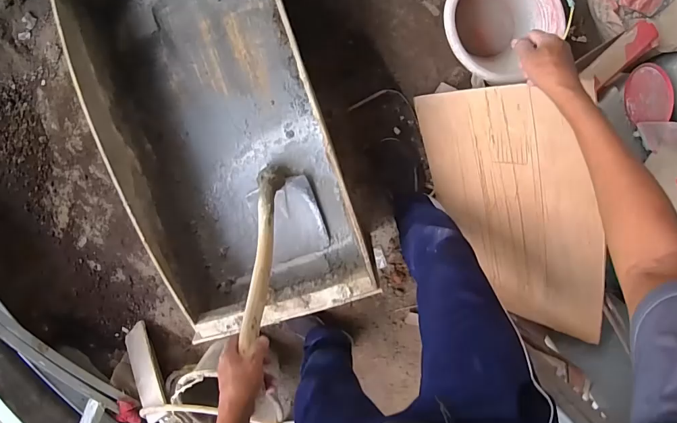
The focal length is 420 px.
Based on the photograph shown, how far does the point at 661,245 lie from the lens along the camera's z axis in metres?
0.310

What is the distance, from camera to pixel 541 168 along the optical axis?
740 mm

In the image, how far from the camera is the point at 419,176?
1.081 meters

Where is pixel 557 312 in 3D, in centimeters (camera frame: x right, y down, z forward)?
(49.1, 23.2, 82.5)

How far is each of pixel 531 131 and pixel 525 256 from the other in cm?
29.8

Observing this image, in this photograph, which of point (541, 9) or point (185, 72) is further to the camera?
point (185, 72)

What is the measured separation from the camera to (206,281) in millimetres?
1094

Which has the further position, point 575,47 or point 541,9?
point 575,47

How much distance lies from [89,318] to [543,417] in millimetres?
1393

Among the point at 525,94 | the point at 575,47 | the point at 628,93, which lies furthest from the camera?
the point at 575,47

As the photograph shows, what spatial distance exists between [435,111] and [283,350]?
88.4 centimetres

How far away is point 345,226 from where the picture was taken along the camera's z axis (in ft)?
3.570

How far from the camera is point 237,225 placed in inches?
43.12

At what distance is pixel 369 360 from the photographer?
1.322 metres

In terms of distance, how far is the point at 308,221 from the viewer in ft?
3.562

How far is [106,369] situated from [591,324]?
5.214 feet

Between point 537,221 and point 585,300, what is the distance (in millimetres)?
202

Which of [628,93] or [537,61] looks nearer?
[537,61]

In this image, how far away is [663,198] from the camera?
0.324 metres

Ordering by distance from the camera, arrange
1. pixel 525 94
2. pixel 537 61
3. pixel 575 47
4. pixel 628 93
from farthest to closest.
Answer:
pixel 575 47 → pixel 628 93 → pixel 525 94 → pixel 537 61

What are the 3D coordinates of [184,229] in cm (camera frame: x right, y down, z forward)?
(-42.6, 5.0, 108.9)

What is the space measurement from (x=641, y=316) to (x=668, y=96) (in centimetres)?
85.5

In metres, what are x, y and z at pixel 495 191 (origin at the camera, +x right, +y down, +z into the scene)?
(0.352, -0.044, 0.885)
